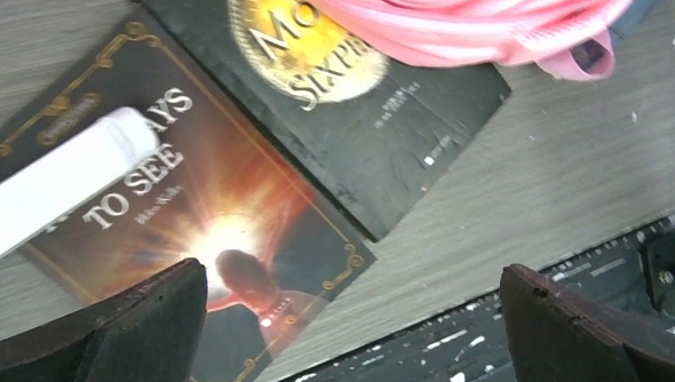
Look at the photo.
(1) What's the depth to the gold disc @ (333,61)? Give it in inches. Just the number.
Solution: 12.5
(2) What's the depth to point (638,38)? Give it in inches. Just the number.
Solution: 16.4
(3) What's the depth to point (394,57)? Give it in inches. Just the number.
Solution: 12.8
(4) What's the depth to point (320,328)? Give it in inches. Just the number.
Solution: 13.6
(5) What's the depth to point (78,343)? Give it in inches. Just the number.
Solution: 3.3
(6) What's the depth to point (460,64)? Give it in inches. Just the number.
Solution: 12.9
